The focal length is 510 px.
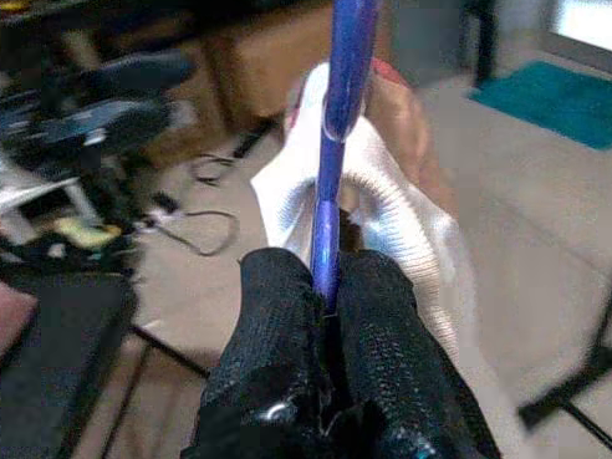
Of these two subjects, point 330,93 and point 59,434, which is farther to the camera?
point 59,434

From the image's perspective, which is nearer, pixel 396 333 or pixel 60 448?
pixel 396 333

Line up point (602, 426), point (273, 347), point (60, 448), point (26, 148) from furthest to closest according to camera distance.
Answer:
point (602, 426) > point (60, 448) > point (26, 148) > point (273, 347)

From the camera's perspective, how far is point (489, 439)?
0.211ft

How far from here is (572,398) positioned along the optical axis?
2.990 feet

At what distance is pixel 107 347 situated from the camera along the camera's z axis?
80.2cm

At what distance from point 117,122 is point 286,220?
17.4 cm

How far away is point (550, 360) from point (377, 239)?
990 millimetres

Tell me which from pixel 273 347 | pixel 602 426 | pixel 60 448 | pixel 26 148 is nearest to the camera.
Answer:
pixel 273 347

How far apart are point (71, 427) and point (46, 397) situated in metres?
0.06

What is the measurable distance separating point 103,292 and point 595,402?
88.5 cm

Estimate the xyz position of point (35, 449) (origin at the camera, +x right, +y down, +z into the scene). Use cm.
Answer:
(-36.7, 29.9, 66.3)

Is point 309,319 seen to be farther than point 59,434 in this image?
No

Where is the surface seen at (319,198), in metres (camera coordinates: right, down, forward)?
(0.002, -0.006, 0.092)

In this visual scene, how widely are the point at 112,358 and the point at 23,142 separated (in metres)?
0.63

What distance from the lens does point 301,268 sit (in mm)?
87

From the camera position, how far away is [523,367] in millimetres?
968

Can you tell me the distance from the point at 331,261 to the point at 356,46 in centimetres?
3.5

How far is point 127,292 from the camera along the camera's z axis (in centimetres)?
87.4

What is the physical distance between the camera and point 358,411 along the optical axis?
2.47 inches

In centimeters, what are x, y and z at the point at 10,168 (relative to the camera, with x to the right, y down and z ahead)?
(-16.5, -3.4, 27.2)

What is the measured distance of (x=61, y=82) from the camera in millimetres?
274

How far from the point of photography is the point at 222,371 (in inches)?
2.57
